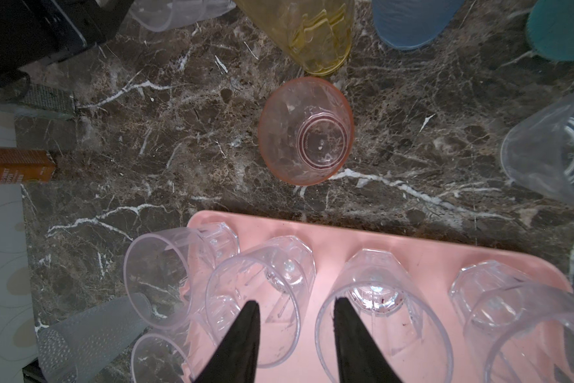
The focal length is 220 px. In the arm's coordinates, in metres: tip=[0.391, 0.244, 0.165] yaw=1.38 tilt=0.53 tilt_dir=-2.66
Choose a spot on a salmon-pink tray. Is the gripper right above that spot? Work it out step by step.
Salmon-pink tray: pixel (433, 261)
Where the gripper would land: (342, 230)
Offset right in the image ≈ 0.084 m
Offset up in the image ≈ -0.024 m
Image right, in the arm's axes = (cos(yaw), sin(yaw)) = (cos(1.38), sin(1.38)) = (0.190, 0.982)
Image up, in the arm's axes = (-sin(yaw), cos(yaw)) = (-0.982, 0.190)
Move = offset right * image right + offset up * image up = 0.084 * (0.190, 0.982) + (-0.024) * (-0.982, 0.190) = (0.040, 0.078) m
Target = tip + move = (0.391, 0.244) + (0.040, 0.078) = (0.431, 0.322) m
Distance to move = sqrt(0.040^2 + 0.078^2) = 0.088 m
Lined up (within 0.02 m)? 0.088 >= 0.02, so no
